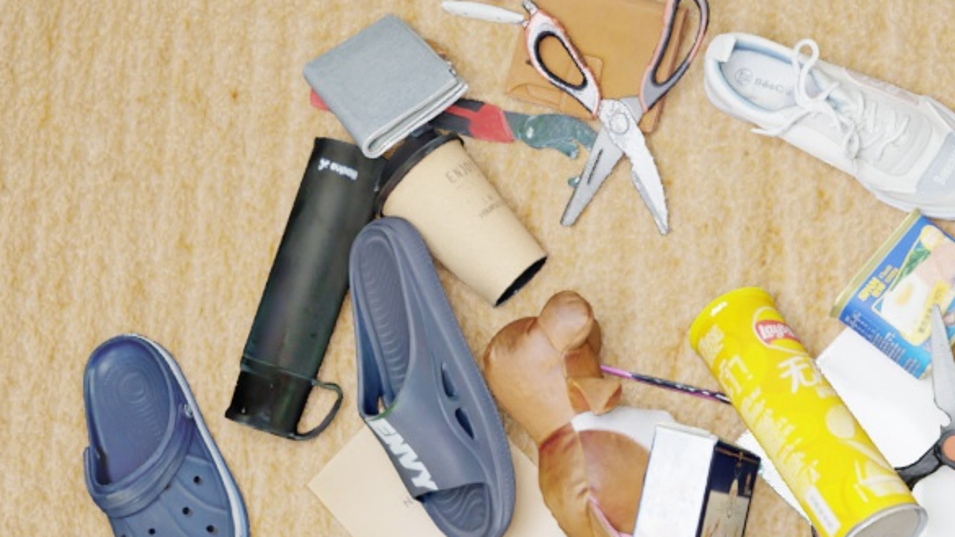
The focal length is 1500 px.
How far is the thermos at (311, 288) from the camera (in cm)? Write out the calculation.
Edges: (358, 148), (275, 436)
Real size across the view ≈ 24.6 cm
Size in the image = sqrt((358 - 275)^2 + (436 - 148)^2) = 300 px
Depth = focal length * real size / size in the image = 1500 * 24.6 / 300 = 123.0 cm
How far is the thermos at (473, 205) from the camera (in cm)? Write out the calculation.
Edges: (397, 147), (517, 291)
Real size across the view ≈ 15.1 cm
Size in the image = sqrt((517 - 397)^2 + (291 - 147)^2) = 187 px
Depth = focal length * real size / size in the image = 1500 * 15.1 / 187 = 121.1 cm
